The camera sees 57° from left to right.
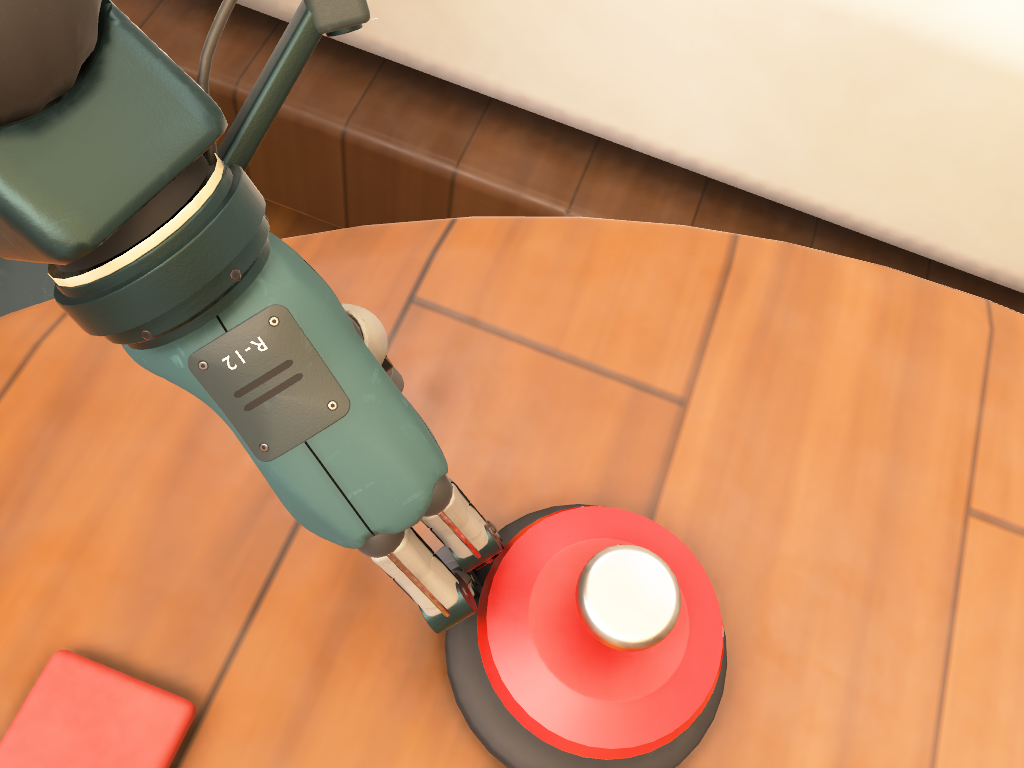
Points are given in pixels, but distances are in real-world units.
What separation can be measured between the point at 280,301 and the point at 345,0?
3.58 inches

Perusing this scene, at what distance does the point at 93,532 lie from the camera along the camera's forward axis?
387 millimetres

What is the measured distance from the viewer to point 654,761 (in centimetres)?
36.2

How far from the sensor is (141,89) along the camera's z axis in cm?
25.2

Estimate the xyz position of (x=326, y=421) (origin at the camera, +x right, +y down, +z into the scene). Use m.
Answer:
(-0.056, 0.011, 0.288)

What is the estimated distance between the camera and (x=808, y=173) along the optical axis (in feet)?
3.339

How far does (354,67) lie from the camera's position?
3.774 ft

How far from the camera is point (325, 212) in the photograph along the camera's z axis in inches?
49.58

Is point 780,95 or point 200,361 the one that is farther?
point 780,95

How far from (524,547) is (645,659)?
6.0 cm

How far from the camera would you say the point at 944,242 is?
1.033 m

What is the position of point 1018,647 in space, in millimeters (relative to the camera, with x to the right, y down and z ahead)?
(221, 115, 413)

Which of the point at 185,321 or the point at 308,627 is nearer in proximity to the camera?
the point at 185,321

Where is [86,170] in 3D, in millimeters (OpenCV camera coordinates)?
(-109, -55, 242)

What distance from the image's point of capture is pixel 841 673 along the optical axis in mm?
399

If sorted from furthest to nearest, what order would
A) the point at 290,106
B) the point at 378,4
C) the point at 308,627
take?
the point at 290,106
the point at 378,4
the point at 308,627

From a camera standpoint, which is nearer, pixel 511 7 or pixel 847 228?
pixel 511 7

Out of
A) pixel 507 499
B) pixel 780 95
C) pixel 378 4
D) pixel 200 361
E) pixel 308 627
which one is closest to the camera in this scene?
pixel 200 361

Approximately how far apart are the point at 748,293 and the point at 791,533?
12.6 centimetres

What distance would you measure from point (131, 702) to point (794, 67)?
81.6 cm

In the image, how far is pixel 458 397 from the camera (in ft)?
1.425

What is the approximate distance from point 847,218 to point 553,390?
2.419 ft

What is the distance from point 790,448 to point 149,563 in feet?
0.940
